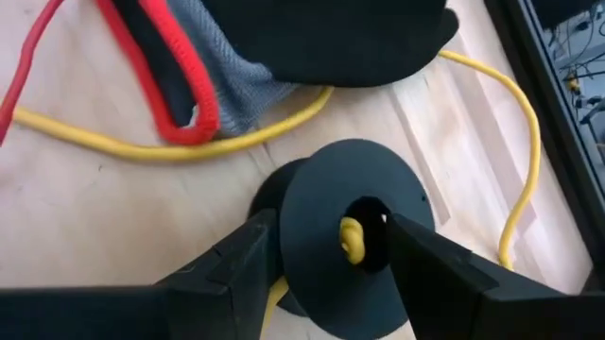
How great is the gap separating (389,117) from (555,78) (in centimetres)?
17.2

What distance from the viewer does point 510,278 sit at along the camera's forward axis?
0.208 feet

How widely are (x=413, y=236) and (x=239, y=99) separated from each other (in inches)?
2.99

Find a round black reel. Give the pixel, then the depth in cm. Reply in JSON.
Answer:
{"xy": [325, 204], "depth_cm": 10.1}

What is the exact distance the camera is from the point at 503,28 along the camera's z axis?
0.797 ft

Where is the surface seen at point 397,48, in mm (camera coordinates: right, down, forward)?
(49, -64, 159)

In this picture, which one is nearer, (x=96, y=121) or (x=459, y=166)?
(x=96, y=121)

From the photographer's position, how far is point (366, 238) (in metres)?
0.11

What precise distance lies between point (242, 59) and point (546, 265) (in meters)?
0.26

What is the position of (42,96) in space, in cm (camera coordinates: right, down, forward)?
(-8.3, -2.4, 9.6)

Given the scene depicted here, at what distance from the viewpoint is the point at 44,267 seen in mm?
89

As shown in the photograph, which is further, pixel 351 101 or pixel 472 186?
pixel 472 186

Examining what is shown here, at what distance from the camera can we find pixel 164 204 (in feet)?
0.35

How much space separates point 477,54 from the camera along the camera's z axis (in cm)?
22.8

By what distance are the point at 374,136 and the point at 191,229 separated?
102mm

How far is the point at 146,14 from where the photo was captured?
105mm

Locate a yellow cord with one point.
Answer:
(236,140)

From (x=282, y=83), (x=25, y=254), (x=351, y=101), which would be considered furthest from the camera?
(x=351, y=101)

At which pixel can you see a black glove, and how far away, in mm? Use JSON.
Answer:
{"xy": [330, 38], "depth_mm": 135}

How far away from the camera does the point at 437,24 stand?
181mm
